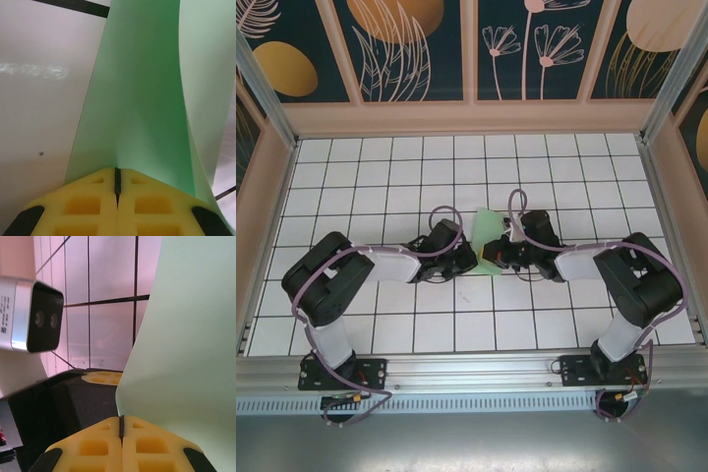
I can touch the sheet at [133, 81] with my fingertips by moving 6 mm right, 36 mm up and 16 mm forward.
